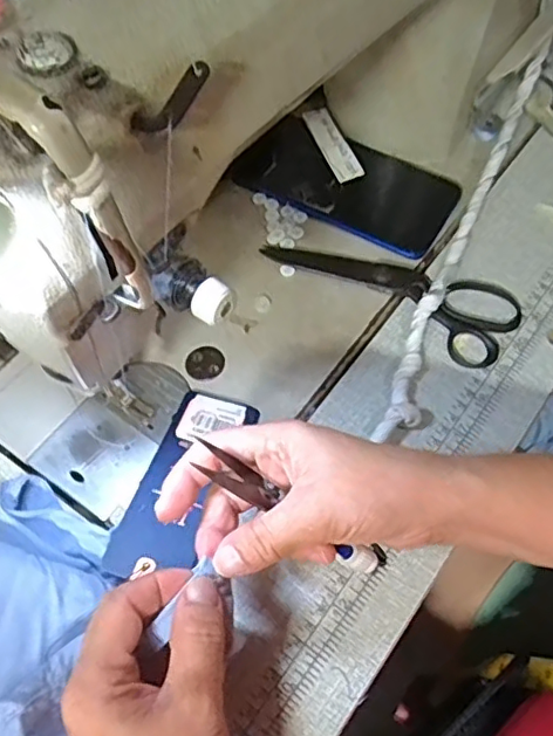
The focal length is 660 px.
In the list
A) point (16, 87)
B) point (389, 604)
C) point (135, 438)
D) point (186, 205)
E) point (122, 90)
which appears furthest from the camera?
point (135, 438)

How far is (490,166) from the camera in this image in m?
0.46

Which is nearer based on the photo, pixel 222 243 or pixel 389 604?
pixel 389 604

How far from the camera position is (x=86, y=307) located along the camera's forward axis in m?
0.27

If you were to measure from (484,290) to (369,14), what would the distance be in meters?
0.19

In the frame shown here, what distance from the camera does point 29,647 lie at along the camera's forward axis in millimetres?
324

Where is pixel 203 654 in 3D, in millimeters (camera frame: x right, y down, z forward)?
(-29, 116, 266)

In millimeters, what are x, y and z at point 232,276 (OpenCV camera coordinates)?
(-29, -61, 458)

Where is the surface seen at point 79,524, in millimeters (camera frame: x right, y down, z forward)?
(-107, 86, 367)

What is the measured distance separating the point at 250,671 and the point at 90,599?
0.291 ft

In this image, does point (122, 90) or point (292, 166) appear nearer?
point (122, 90)

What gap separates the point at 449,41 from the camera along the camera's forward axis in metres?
0.41

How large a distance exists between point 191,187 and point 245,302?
0.17 metres

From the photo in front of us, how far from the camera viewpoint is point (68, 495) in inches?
15.41

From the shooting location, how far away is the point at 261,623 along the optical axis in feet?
1.14

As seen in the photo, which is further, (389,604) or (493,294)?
(493,294)

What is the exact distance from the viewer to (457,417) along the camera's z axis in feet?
1.31

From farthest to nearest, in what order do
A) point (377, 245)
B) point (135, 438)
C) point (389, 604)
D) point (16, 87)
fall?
point (377, 245) → point (135, 438) → point (389, 604) → point (16, 87)

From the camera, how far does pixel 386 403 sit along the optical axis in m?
0.40

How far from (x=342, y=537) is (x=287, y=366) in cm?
15.9

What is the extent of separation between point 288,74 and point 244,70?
3.1cm

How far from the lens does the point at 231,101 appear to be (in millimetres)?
271

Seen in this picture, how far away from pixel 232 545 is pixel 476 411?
18.5 cm
